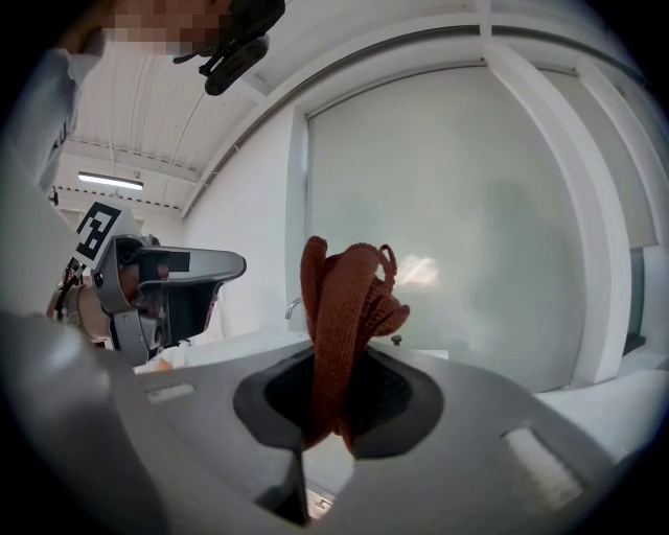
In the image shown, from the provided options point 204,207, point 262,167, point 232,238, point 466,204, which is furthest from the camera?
point 204,207

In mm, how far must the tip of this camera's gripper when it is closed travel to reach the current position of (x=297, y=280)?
897

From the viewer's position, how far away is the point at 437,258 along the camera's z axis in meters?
0.633

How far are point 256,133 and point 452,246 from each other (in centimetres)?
207.7

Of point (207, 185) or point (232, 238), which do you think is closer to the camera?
point (232, 238)

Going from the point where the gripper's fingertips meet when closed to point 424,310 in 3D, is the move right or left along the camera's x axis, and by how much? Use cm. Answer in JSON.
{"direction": "right", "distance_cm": 40.1}

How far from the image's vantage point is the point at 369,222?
32.00 inches

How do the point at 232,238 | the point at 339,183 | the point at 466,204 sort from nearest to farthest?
the point at 466,204 → the point at 339,183 → the point at 232,238

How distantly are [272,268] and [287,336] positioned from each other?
1.411 ft

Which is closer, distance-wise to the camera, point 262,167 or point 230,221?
point 262,167

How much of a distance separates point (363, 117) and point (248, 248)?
1287 mm

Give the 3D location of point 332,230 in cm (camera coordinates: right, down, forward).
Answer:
(-2.7, -19.6, 92.9)

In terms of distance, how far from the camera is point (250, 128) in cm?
130.6

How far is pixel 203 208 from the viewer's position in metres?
2.049

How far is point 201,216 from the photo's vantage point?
6.763 feet

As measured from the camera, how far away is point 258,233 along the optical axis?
1056 millimetres

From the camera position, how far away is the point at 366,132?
854mm

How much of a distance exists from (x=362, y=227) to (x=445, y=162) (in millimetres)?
555

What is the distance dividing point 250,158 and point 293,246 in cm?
117.2

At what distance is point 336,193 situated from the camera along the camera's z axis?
93.9 cm

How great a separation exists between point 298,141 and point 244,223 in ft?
2.628

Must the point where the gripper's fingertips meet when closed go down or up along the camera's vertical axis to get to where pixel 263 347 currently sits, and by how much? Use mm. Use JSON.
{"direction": "down", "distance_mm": 351}

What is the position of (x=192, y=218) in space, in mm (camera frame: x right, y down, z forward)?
(-2936, -901, 2480)

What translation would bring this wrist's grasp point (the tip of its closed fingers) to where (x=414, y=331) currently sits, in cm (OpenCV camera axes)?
(36.4, 26.5, 54.9)

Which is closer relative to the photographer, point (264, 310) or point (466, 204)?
point (466, 204)

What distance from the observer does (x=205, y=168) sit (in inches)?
67.96

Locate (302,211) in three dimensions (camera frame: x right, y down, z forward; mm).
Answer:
(-242, -360, 1055)
